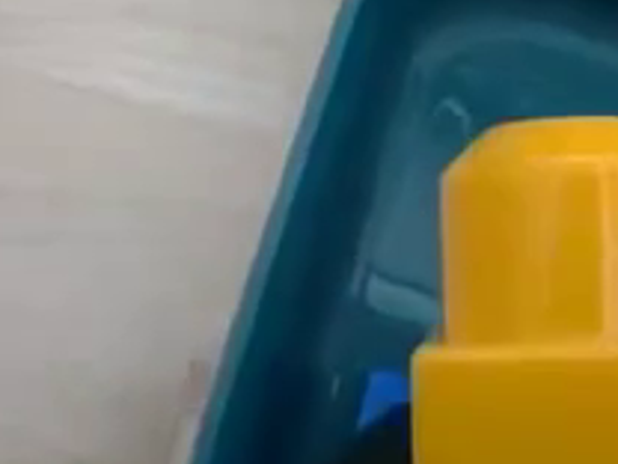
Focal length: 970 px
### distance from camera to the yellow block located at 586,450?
0.080 m

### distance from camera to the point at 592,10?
0.204 m

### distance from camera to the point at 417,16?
0.202 m

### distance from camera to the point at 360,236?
0.202 m

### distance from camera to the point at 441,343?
0.087 m

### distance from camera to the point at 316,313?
0.196 m

